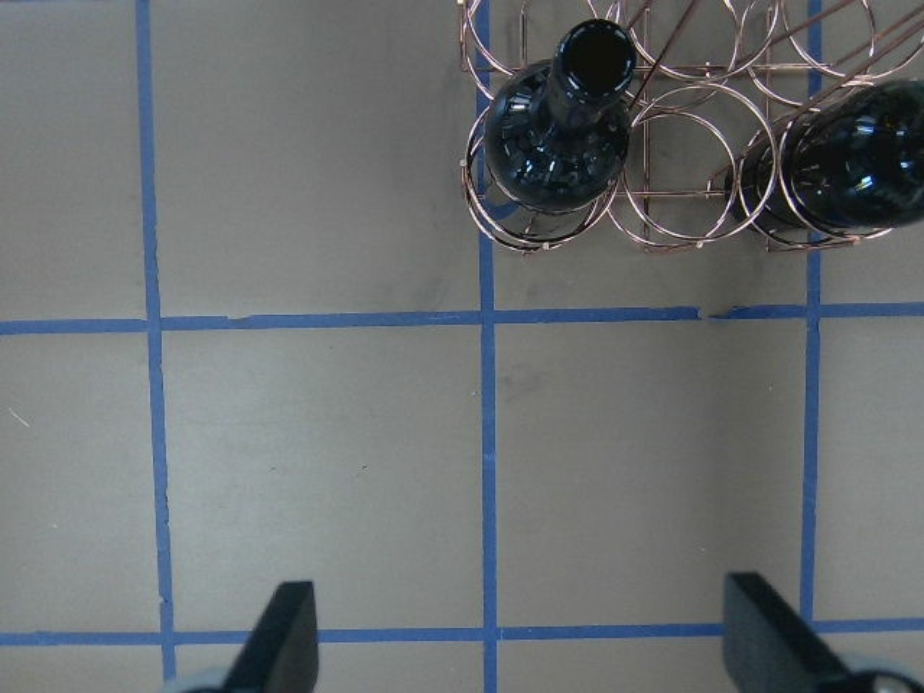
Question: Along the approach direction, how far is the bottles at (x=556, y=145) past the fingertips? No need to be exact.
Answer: I'd say 0.15 m.

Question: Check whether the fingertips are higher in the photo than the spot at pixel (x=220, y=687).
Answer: Yes.

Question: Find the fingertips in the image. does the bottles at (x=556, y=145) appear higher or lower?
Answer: In the image, the bottles at (x=556, y=145) appears higher than the fingertips.

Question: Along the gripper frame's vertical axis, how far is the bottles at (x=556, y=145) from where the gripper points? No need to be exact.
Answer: It's 0.14 m up in the gripper's frame.

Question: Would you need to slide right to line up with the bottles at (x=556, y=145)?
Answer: Yes

